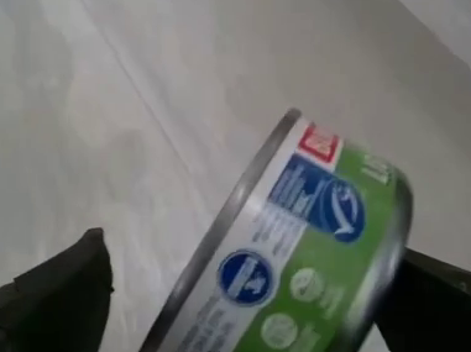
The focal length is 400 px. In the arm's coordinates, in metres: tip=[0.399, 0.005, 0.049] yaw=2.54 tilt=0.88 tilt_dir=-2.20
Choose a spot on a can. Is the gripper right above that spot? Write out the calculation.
Can: pixel (263, 324)
Where the gripper would land: (241, 248)
Error right in the picture ≈ 0.000 m
Error up in the picture ≈ -0.023 m
Picture right, in the arm's axes = (cos(yaw), sin(yaw)) = (cos(2.54), sin(2.54)) = (-0.824, 0.566)
Picture up, in the arm's axes = (-sin(yaw), cos(yaw)) = (-0.566, -0.824)
Move = error right * picture right + error up * picture up = 0.000 * (-0.824, 0.566) + (-0.023) * (-0.566, -0.824) = (0.013, 0.019) m
New position = tip + move = (0.399, 0.005) + (0.013, 0.019) = (0.412, 0.024) m
Distance to move = sqrt(0.013^2 + 0.019^2) = 0.023 m
Lined up (within 0.02 m)? 0.023 >= 0.02, so no
